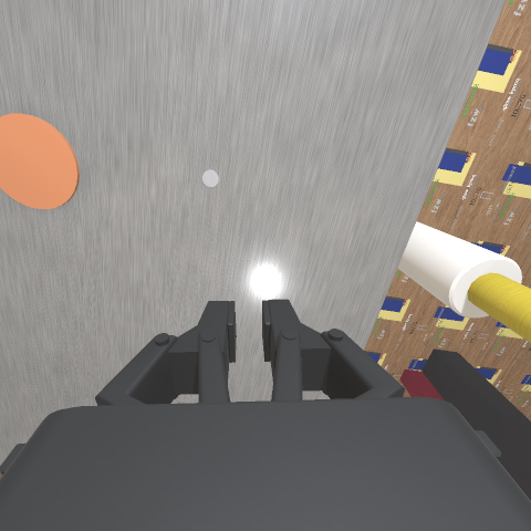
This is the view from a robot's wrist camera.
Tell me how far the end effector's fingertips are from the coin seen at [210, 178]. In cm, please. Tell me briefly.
Distance is 23.4 cm.
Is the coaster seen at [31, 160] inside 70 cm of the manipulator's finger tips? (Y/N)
Y.
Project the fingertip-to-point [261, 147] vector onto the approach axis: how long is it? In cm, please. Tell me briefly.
Looks like 23.0 cm.
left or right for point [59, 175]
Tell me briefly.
I'm going with left.
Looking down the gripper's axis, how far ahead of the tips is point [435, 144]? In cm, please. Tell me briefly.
Roughly 22.7 cm ahead of the tips.
